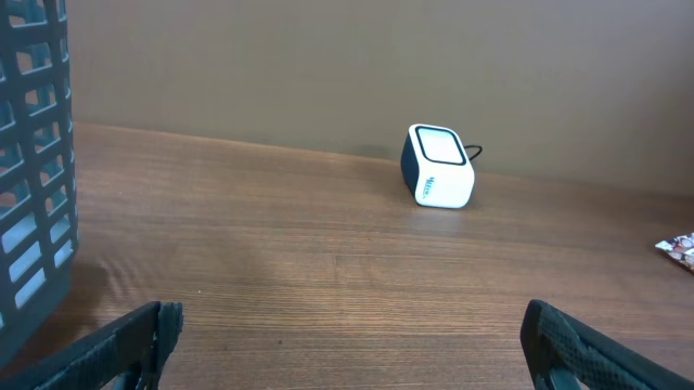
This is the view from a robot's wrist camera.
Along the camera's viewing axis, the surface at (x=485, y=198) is 23 inches out.
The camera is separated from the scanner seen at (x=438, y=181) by 20 inches.
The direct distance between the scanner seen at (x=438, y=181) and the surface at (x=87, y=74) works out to 22 inches.
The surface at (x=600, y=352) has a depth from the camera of 3 inches.
